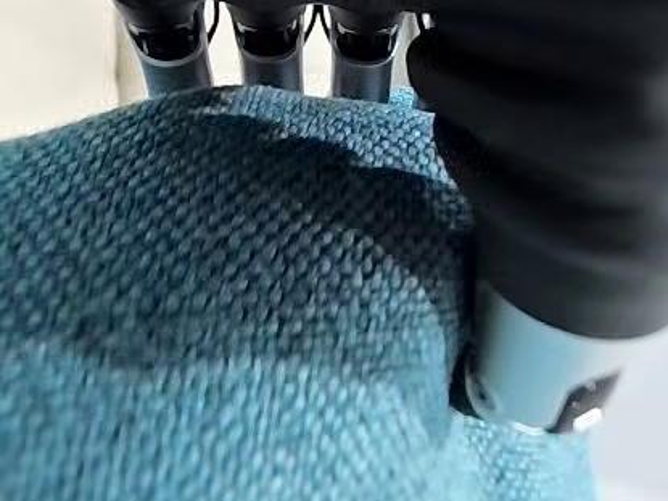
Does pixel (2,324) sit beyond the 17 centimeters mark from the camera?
no

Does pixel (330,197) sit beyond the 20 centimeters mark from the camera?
no

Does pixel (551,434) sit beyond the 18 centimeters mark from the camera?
no

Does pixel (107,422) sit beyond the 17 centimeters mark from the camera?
no

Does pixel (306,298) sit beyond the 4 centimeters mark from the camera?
yes

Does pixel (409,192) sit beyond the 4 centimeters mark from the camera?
yes

